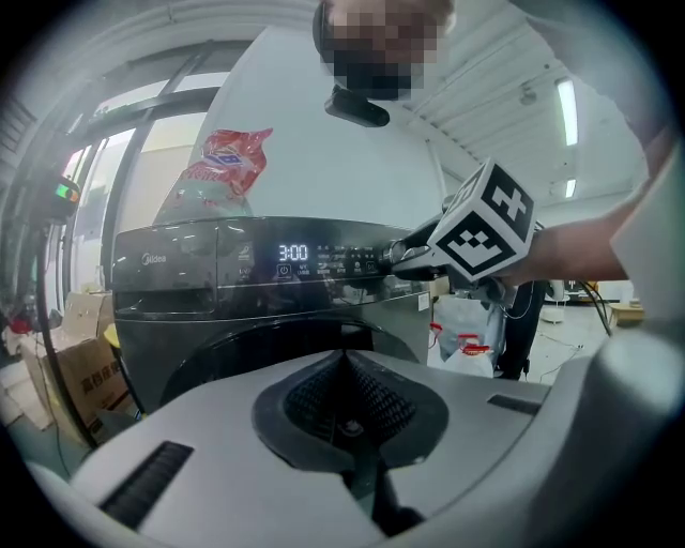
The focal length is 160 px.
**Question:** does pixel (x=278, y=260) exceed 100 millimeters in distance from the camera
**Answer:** Yep.

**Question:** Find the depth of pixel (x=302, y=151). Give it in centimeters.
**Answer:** 103 centimeters.

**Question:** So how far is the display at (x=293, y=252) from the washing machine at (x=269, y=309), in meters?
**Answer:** 0.09 meters.

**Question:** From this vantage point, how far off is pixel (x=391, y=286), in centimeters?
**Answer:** 29 centimeters.

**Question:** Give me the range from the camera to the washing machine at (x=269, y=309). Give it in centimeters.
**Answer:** 21 centimeters.

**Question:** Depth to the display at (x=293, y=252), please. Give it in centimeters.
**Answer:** 23 centimeters.

